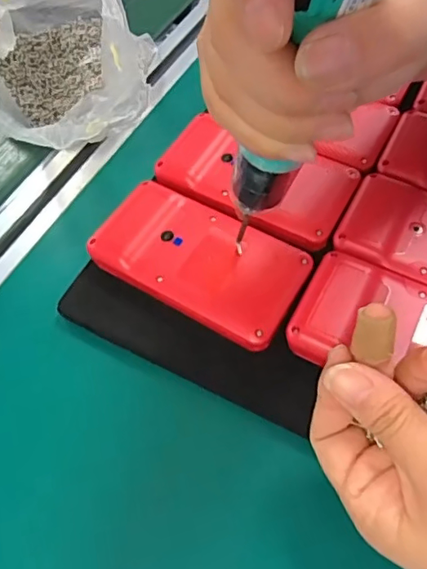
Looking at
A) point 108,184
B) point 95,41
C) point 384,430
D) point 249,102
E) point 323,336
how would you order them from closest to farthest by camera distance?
point 249,102, point 384,430, point 323,336, point 108,184, point 95,41

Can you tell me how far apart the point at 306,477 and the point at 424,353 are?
98 mm

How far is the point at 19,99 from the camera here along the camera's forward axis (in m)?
0.401

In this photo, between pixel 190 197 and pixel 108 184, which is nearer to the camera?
pixel 190 197

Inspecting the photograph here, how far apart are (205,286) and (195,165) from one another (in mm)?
85

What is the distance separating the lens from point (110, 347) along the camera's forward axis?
308mm

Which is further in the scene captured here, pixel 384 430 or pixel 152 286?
pixel 152 286

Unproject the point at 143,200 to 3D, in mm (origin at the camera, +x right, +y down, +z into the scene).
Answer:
(-42, -51, 325)

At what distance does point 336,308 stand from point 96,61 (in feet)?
0.869

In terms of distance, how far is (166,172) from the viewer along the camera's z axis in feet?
1.107

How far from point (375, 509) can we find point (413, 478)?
0.022 meters

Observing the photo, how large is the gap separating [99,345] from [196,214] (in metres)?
0.092

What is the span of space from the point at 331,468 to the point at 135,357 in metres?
0.126

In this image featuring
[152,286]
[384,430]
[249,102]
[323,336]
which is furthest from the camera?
[152,286]

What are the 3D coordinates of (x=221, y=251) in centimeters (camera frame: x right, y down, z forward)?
(0.5, -1.9, 30.4)

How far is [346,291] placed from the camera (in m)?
0.282

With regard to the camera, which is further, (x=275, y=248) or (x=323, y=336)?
(x=275, y=248)

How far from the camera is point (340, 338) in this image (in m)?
0.270

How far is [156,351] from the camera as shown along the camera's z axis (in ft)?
0.987

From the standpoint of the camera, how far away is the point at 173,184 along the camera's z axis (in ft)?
1.092

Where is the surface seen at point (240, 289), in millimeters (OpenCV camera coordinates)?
(15, 2, 294)

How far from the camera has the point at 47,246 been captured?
1.152 feet

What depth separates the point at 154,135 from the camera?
38.0 cm
